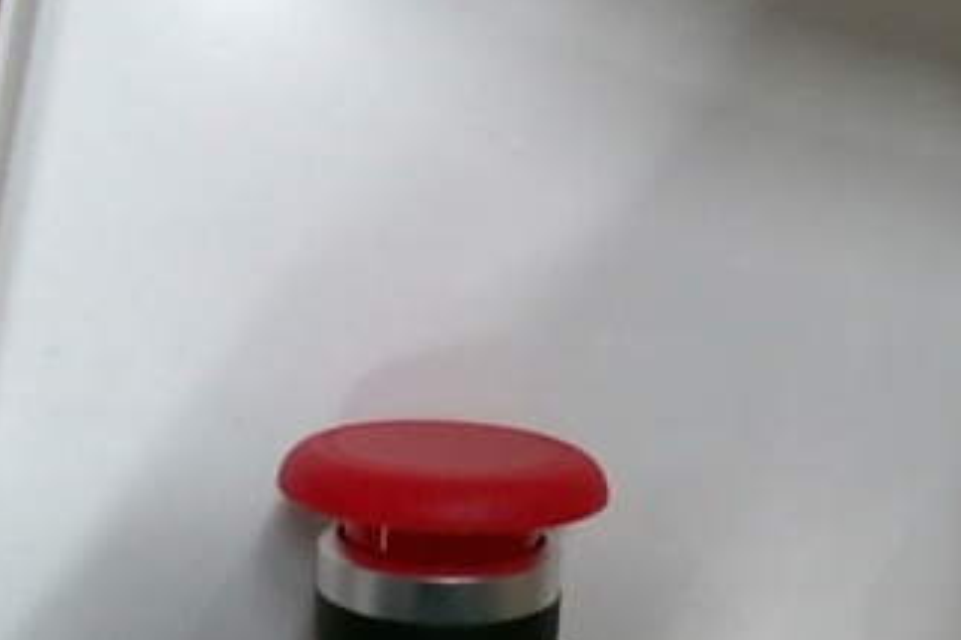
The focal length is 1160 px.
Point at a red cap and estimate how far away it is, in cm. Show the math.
Location: (423, 495)
Opposite edges: (287, 497), (608, 497)
Size in the image = 608 − 287 = 321 px
Real size ≈ 3.8 cm
Distance = focal length × real size / size in the image = 1160 × 3.8 / 321 = 13.7 cm
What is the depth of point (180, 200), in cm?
15.0
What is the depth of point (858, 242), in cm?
16.7
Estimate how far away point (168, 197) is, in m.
0.15
